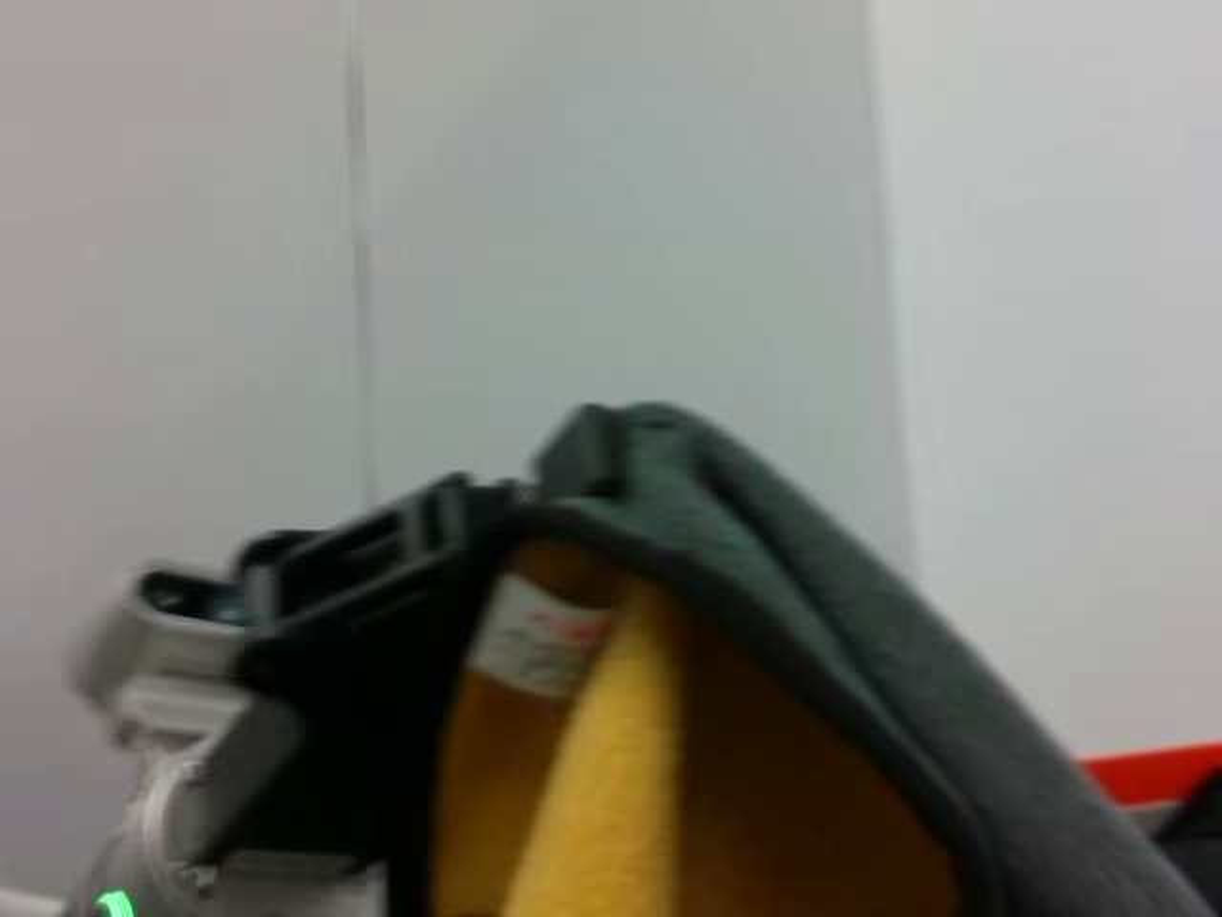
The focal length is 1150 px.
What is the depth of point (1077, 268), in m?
0.703
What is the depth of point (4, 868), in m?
0.599
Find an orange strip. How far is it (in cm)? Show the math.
Location: (1169, 774)
Endpoints: (1152, 751), (1158, 800)
Size in pixels = sqrt((1158 - 1152)**2 + (800 - 751)**2) = 49 px
Actual size ~ 2.2 cm
Depth = focal length * actual size / size in pixels = 1150 * 2.2 / 49 = 51.6 cm
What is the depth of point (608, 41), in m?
0.814
